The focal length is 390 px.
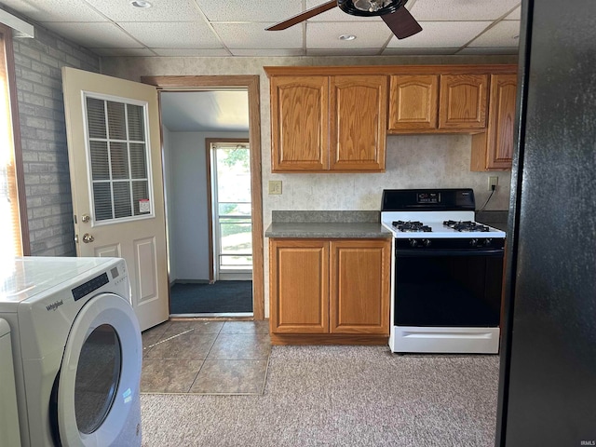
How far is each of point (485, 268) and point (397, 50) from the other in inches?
70.3

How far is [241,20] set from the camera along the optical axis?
95.3 inches

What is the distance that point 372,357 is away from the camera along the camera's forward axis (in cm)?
278

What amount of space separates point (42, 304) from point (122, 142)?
218 cm

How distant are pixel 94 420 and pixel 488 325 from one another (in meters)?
2.49

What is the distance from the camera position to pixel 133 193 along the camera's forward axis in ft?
10.0

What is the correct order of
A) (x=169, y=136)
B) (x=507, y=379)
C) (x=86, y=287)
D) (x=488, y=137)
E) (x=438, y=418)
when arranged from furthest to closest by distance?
(x=169, y=136) → (x=488, y=137) → (x=438, y=418) → (x=86, y=287) → (x=507, y=379)

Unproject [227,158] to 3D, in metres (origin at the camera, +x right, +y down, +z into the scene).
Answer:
(-0.94, -0.87, 5.18)

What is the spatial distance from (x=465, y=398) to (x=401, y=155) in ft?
6.19

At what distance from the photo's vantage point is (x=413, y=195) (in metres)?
3.22

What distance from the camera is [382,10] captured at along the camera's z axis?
5.37 ft

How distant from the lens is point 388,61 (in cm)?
318

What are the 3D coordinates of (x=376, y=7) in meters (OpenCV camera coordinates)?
(0.33, -0.90, 1.62)

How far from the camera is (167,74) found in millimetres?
3193

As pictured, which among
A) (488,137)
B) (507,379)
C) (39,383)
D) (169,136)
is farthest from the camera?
(169,136)

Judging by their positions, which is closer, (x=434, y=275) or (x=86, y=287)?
(x=86, y=287)

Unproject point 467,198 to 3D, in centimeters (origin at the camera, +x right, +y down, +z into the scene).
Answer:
(140, -20, 321)

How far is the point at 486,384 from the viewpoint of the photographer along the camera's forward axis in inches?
94.5

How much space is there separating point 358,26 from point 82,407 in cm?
250

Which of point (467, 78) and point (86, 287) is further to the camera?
point (467, 78)

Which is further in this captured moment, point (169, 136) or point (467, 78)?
point (169, 136)

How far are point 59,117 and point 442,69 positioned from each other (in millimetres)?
2762

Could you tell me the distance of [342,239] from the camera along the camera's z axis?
2.78 meters
